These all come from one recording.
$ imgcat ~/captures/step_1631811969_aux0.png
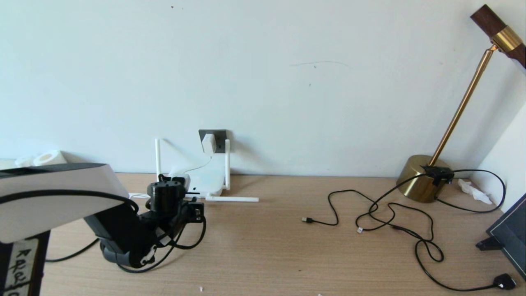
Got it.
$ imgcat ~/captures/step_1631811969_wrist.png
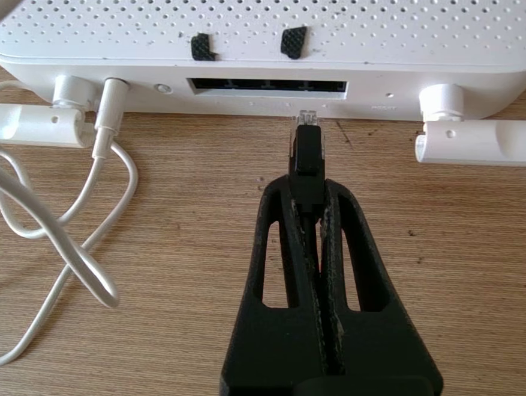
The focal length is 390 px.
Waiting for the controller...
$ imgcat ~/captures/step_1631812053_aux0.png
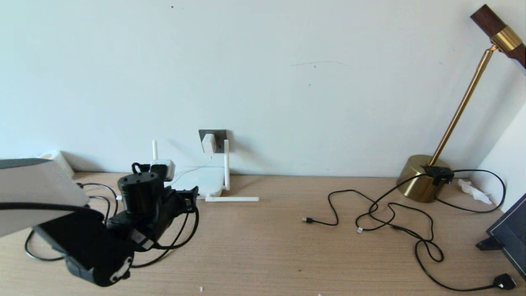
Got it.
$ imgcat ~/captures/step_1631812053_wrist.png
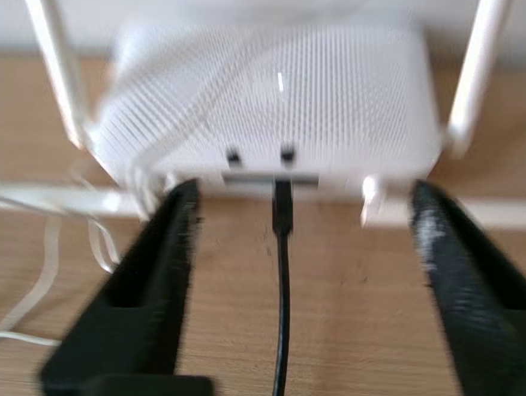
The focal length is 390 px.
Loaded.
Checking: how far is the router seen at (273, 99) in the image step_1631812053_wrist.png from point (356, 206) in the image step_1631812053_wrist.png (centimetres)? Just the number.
7.9
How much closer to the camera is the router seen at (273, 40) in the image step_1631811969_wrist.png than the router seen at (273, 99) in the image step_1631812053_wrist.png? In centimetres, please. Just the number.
9.9
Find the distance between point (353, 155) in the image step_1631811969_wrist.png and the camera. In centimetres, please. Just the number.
15.6
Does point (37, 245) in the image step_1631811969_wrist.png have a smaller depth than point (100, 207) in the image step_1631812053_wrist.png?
yes
